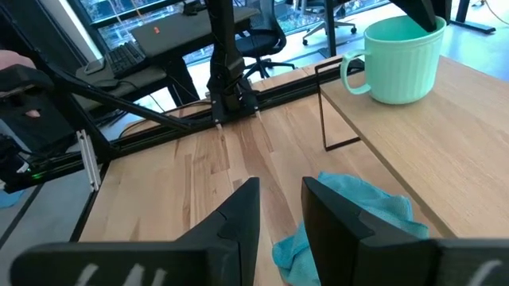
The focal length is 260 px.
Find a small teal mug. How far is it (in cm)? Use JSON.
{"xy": [400, 52], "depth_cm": 29.2}
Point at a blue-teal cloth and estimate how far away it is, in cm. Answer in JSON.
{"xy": [390, 206], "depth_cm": 36.7}
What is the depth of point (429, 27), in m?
0.318
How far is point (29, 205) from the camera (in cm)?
206.5
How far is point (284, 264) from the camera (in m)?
0.342
